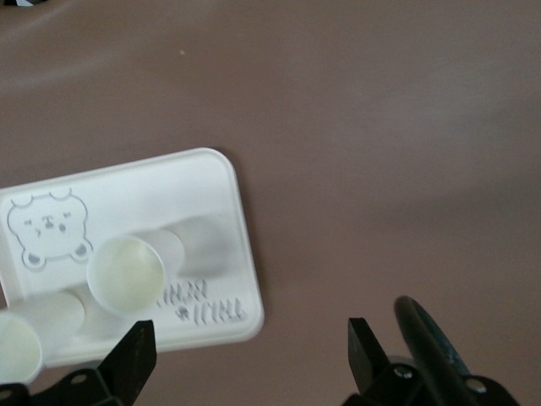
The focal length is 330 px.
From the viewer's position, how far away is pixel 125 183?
37.7 cm

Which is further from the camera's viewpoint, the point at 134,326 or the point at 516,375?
the point at 516,375

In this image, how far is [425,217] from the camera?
13.87 inches

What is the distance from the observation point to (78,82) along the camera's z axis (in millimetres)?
368

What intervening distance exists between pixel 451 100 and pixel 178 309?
15.01 inches

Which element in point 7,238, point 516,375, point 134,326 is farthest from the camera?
point 7,238

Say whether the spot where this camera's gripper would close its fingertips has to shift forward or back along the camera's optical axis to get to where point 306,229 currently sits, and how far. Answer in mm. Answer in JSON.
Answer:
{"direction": "forward", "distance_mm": 202}

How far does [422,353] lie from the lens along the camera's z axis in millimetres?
103

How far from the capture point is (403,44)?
1.090 feet

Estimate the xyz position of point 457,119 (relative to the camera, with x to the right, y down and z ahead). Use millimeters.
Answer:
(192, -88, 337)

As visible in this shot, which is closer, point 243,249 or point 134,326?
point 134,326

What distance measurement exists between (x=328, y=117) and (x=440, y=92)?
4.62 inches

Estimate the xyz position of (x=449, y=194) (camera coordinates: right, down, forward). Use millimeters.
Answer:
(188, -11, 347)

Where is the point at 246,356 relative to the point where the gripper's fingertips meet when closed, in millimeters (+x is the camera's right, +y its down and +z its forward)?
(-21, 123, 227)

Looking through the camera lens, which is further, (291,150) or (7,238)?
(7,238)

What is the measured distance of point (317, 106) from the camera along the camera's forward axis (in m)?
0.348

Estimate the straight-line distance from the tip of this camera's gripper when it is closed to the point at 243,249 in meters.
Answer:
0.210

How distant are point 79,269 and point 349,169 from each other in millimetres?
343

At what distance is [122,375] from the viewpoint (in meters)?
0.118

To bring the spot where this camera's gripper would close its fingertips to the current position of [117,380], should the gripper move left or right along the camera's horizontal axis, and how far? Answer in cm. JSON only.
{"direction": "left", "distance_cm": 4.4}

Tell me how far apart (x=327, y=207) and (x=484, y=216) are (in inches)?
6.58

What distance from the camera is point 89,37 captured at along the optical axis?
1.182ft

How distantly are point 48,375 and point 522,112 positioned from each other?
0.638 metres

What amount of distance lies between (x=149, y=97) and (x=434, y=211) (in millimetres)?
336

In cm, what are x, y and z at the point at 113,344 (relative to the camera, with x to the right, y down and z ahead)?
(-19.8, 17.5, 40.5)

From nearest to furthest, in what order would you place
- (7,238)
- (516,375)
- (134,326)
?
(134,326)
(516,375)
(7,238)

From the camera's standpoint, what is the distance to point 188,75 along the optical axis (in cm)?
35.6
